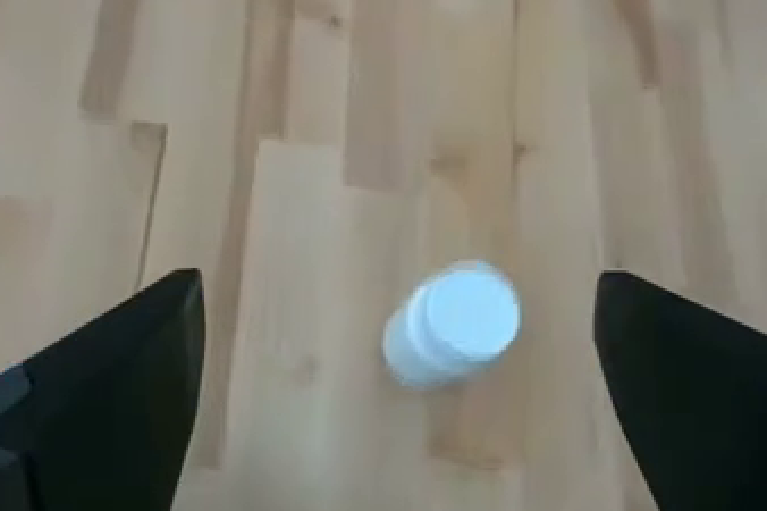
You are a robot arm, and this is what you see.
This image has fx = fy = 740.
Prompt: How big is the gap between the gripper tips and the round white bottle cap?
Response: Roughly 16.9cm.

